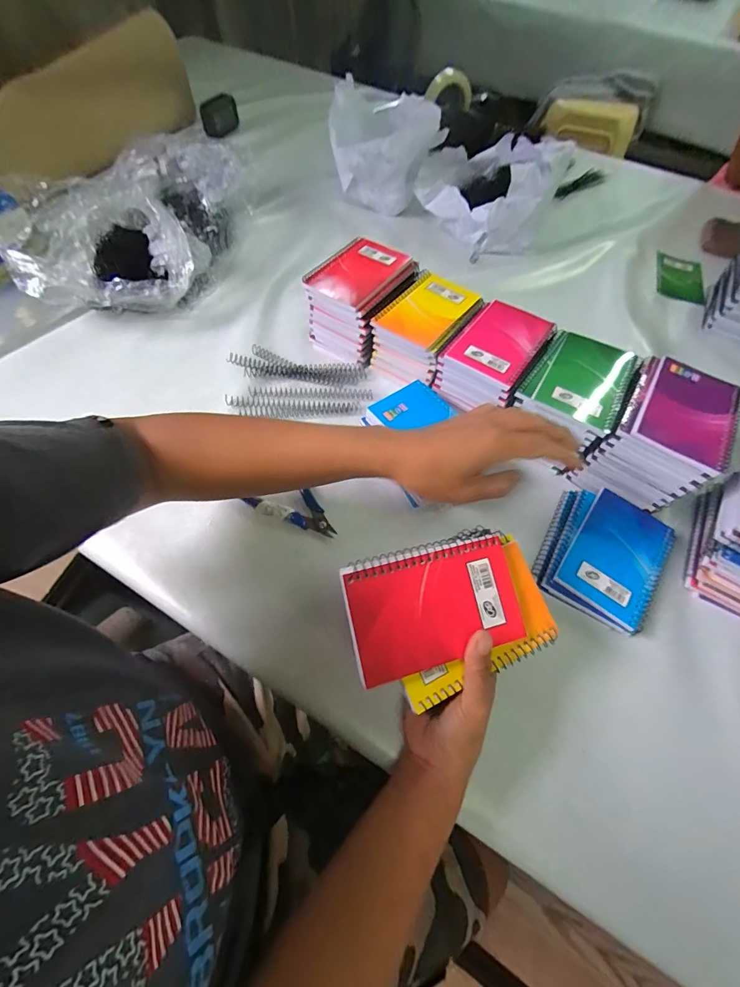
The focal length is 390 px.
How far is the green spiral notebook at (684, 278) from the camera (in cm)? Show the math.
Edges: (658, 252), (703, 305)
True size ≈ 12.1 cm
Apparent size = √((703 - 658)² + (305 - 252)²) = 70 px
Distance from the camera = focal length × true size / apparent size = 390 × 12.1 / 70 = 67.4 cm
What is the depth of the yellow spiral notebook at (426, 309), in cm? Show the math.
Edges: (374, 340), (481, 298)
True size ≈ 14.2 cm
Apparent size = √((481 - 374)² + (340 - 298)²) = 115 px
Distance from the camera = focal length × true size / apparent size = 390 × 14.2 / 115 = 48.2 cm
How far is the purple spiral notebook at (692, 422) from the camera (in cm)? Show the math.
Edges: (644, 399), (735, 436)
True size ≈ 9.9 cm
Apparent size = √((735 - 644)² + (436 - 399)²) = 98 px
Distance from the camera = focal length × true size / apparent size = 390 × 9.9 / 98 = 39.4 cm
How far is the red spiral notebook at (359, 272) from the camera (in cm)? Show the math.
Edges: (319, 306), (395, 249)
True size ≈ 12.1 cm
Apparent size = √((395 - 319)² + (306 - 249)²) = 95 px
Distance from the camera = focal length × true size / apparent size = 390 × 12.1 / 95 = 49.7 cm
